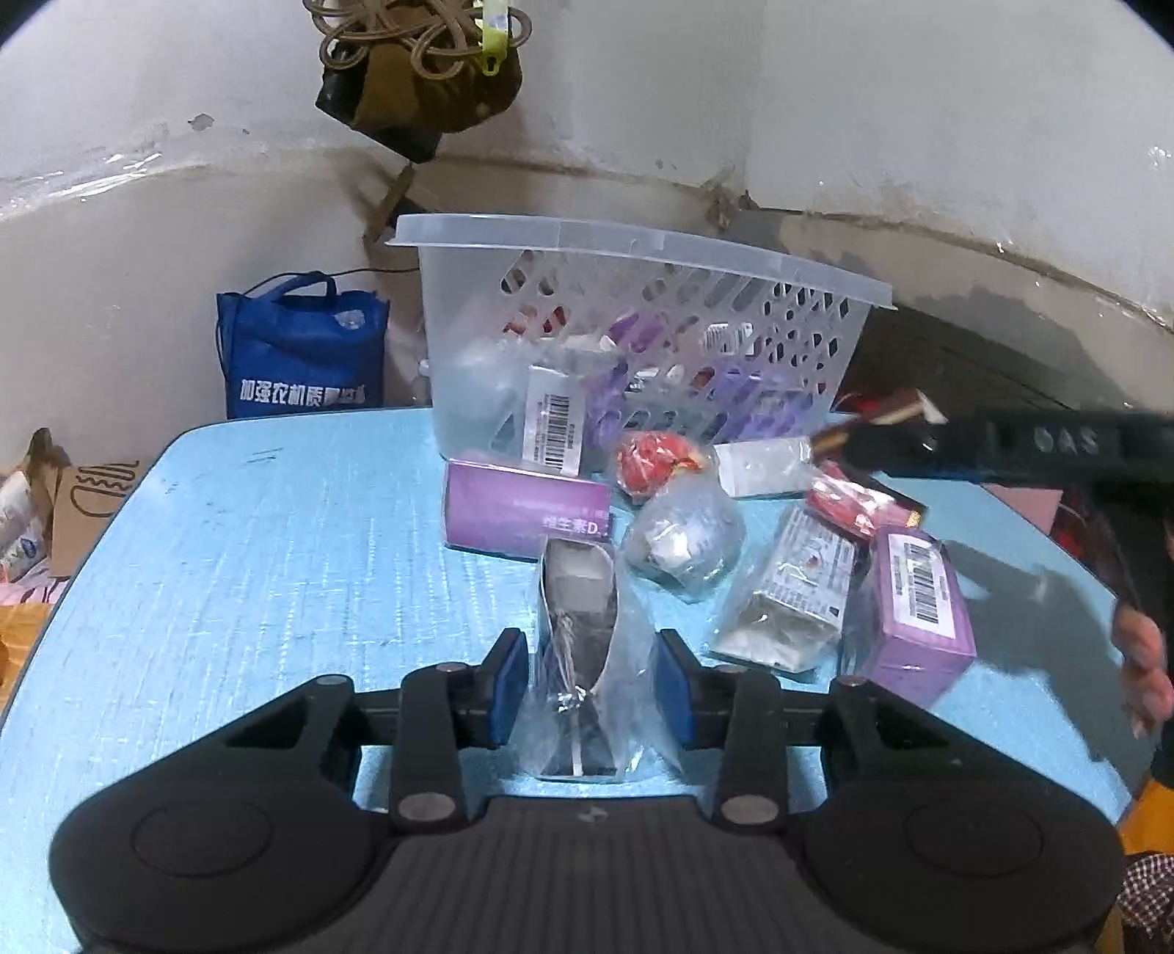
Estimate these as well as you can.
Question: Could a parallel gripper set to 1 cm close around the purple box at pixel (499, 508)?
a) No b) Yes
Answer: a

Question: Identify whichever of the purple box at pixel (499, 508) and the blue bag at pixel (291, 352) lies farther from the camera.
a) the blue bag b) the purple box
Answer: a

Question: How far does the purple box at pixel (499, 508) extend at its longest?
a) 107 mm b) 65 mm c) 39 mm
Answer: b

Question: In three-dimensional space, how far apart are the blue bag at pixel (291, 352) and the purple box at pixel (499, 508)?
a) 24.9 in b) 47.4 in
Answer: a

